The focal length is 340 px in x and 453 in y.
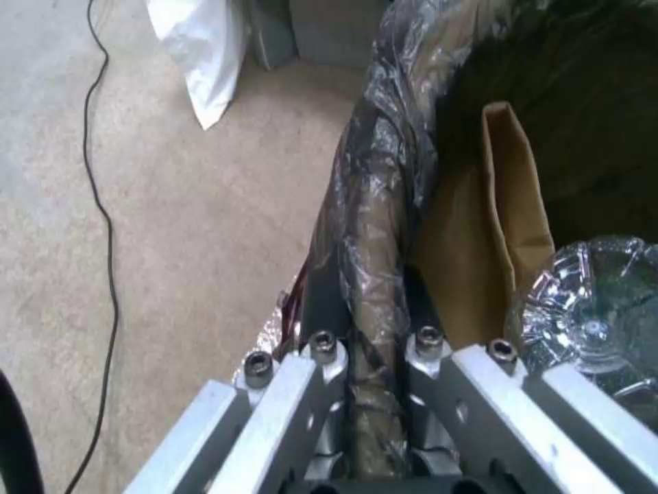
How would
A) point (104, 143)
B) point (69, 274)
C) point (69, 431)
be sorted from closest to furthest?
point (69, 431) → point (69, 274) → point (104, 143)

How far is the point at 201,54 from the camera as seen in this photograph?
750 mm

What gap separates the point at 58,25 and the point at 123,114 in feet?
1.648

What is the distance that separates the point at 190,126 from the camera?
2.623 ft

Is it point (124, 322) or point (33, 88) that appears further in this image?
point (33, 88)

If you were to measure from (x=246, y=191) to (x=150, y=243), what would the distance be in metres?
0.200

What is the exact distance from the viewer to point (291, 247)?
24.57 inches

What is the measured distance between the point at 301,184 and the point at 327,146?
0.326 ft

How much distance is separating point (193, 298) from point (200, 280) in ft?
0.094

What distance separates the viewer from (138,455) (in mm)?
476

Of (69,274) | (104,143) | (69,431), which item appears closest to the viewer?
(69,431)

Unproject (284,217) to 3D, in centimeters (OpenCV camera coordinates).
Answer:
(-8.3, -4.5, 65.8)

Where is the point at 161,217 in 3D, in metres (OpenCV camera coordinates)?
(-0.336, -0.047, 0.674)

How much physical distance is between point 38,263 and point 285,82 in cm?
60.6

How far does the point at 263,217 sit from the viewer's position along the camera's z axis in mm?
661

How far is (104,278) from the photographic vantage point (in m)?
0.614

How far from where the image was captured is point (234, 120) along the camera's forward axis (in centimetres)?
79.9

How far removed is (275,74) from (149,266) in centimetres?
49.0

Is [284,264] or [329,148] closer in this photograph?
[284,264]

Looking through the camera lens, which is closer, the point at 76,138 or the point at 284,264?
the point at 284,264

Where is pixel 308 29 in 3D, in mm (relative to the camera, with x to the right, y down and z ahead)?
(-48, -412, 835)

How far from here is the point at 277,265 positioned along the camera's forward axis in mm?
609

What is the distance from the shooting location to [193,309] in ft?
1.892
